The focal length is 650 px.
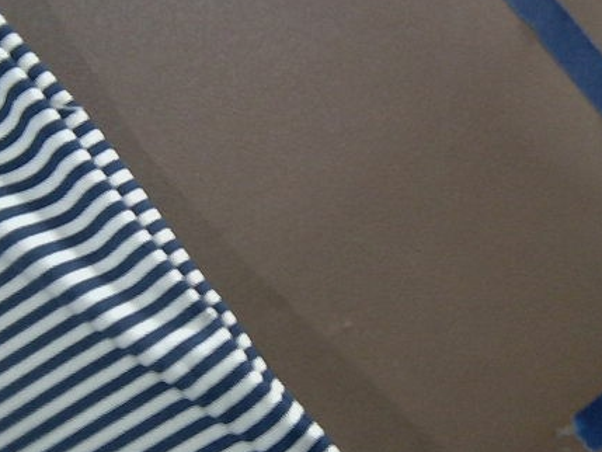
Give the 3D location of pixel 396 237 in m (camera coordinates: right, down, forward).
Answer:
(0.024, 0.003, 0.165)

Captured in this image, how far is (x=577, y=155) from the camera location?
163 millimetres

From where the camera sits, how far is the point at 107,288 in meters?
0.159

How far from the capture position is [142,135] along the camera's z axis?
170mm

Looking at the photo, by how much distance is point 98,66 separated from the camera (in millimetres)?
171

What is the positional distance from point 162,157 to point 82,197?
2.2cm

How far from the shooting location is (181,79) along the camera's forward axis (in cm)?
17.0

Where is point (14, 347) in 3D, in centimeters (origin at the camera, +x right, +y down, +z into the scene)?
(-7.0, 3.0, 16.0)

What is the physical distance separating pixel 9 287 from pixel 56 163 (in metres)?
0.033

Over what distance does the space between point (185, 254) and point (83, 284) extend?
2.6cm

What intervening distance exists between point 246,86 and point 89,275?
0.205 ft

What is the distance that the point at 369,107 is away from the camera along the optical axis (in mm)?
167

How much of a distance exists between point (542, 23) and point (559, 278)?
0.065 meters

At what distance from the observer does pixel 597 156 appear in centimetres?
16.3

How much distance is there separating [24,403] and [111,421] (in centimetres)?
2.2

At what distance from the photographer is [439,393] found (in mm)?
163

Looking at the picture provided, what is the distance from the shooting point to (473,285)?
163 millimetres

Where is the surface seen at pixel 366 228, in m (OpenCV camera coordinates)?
(0.017, 0.001, 0.165)
